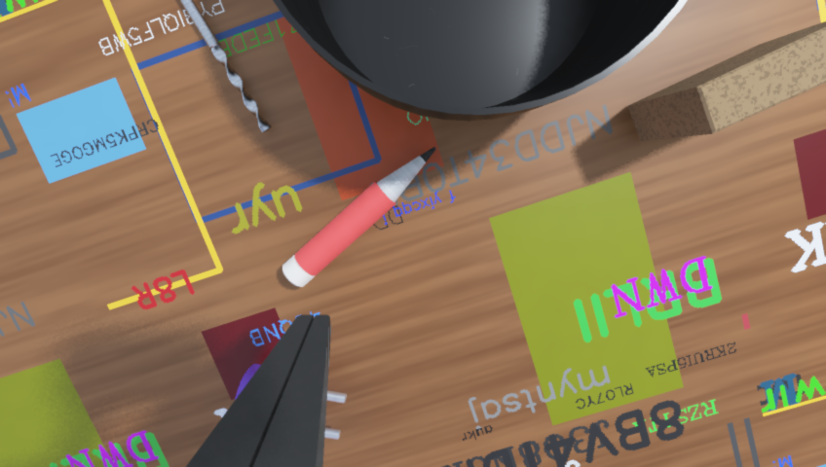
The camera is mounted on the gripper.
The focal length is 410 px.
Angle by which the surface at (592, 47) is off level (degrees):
80 deg
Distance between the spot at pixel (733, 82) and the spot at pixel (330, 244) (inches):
6.2 in
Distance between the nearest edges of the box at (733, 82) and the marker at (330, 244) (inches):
3.4 in
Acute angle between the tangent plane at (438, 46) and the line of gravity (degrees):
90 deg
